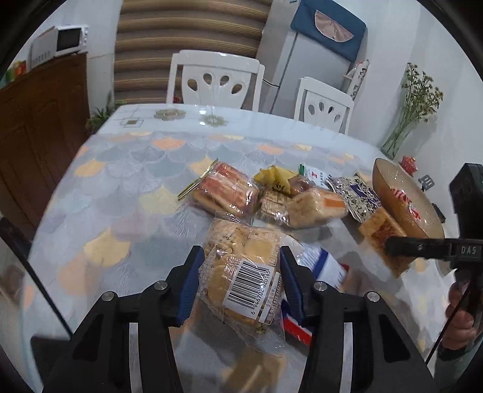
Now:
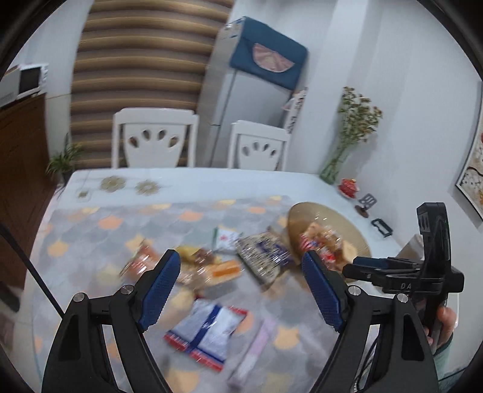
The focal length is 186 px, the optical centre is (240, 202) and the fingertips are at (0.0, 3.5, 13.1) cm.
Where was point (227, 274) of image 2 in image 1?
[334, 206]
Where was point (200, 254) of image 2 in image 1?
[298, 181]
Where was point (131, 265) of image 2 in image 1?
[198, 185]
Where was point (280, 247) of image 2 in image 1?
[374, 194]
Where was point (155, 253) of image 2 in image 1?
[236, 174]
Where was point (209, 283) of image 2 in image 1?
[321, 212]
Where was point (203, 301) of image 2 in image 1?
[301, 244]
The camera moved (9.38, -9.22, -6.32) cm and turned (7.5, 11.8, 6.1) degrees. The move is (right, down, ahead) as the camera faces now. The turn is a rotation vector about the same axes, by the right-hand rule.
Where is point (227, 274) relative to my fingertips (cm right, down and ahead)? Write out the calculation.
Match in image 1: (334, 206)
Lens distortion: too large to triangulate
Depth ≈ 28.3 cm
Right of the camera ≈ -2.1 cm
Down from the camera ≈ 11.4 cm
From the fingertips = (right, down, depth) − fingertips = (-2.1, 11.4, 28.3) − (0.0, 3.5, 13.1) = (-2.1, 7.9, 15.2) cm
Between the fingers? no
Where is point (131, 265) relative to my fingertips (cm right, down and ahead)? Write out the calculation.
Match in image 1: (198, 185)
Lens distortion: too large to triangulate
Depth ≈ 25.6 cm
Right of the camera ≈ -18.0 cm
Down from the camera ≈ 10.3 cm
From the fingertips = (right, down, depth) − fingertips = (-18.0, 10.3, 25.6) − (0.0, 3.5, 13.1) = (-18.0, 6.8, 12.5) cm
Between the fingers? no
